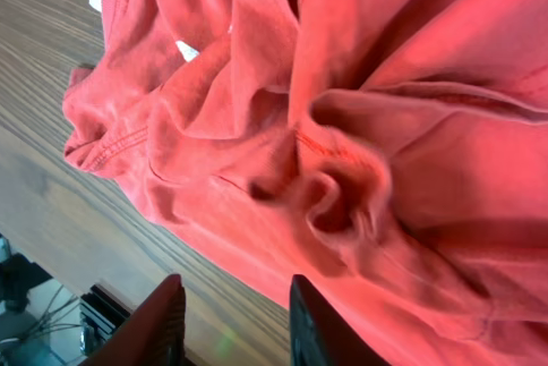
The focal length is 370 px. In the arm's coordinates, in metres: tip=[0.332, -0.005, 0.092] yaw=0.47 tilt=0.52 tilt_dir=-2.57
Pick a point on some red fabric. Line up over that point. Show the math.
Red fabric: pixel (360, 152)
Spot straight below the gripper: (330, 165)
Offset right in the image: about 0.011 m
Offset up in the image: about 0.010 m
Image right, in the arm's axes = (cos(yaw), sin(yaw)) = (cos(0.47), sin(0.47)) = (0.892, 0.453)
Image up, in the arm's axes = (-sin(yaw), cos(yaw)) = (-0.453, 0.892)
Move = offset right * image right + offset up * image up = 0.011 * (0.892, 0.453) + 0.010 * (-0.453, 0.892) = (0.005, 0.014) m
New position = tip + move = (0.332, -0.005) + (0.005, 0.014) = (0.337, 0.009) m
Distance to move = sqrt(0.005^2 + 0.014^2) = 0.015 m
Already lined up (within 0.02 m)? 0.015 < 0.02, so yes
